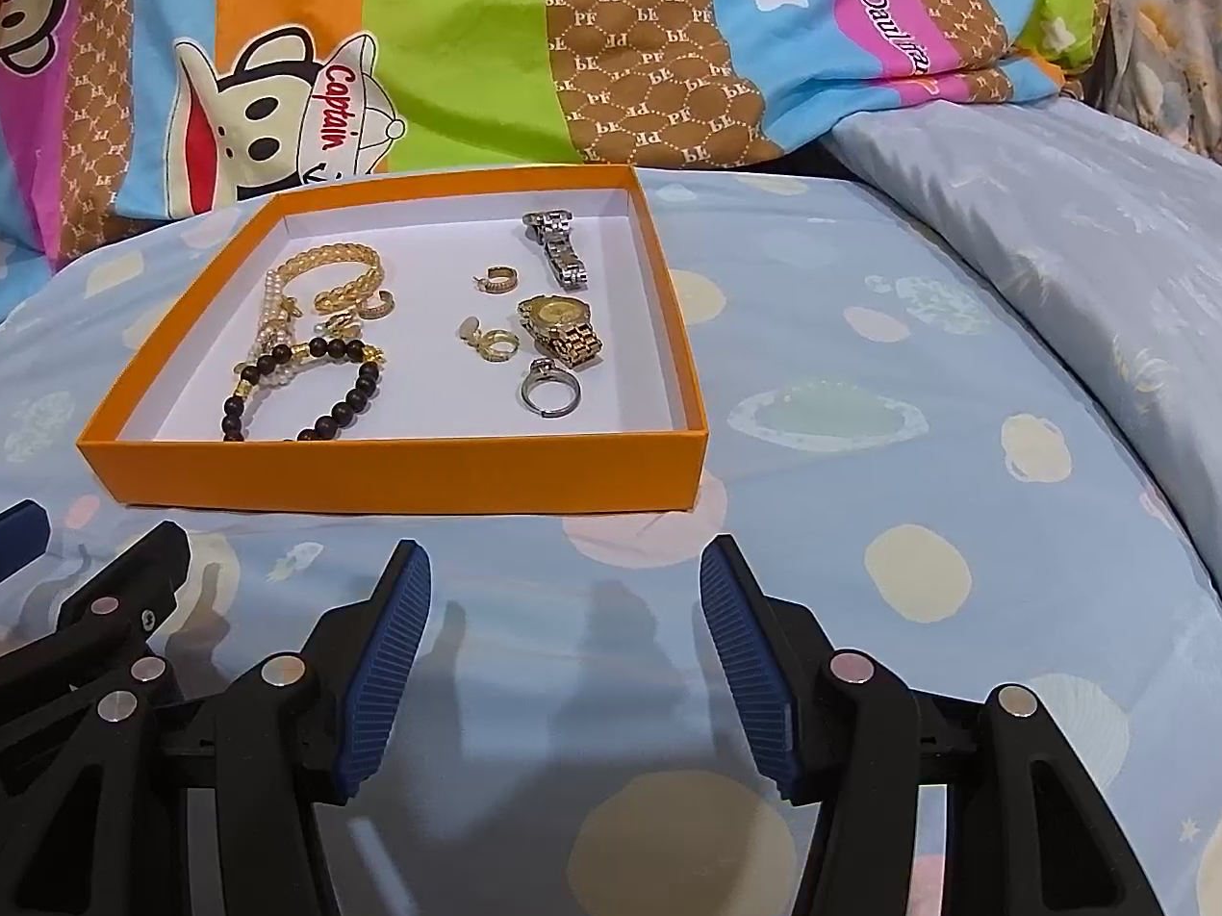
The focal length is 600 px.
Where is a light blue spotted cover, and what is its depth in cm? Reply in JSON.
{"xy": [569, 834], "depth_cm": 10.4}
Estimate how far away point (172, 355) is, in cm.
21.3
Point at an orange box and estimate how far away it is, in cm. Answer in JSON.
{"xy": [462, 447], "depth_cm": 15.1}
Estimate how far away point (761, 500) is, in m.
0.170
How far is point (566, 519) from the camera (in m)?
0.169
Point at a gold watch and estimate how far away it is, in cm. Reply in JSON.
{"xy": [558, 326], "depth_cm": 21.6}
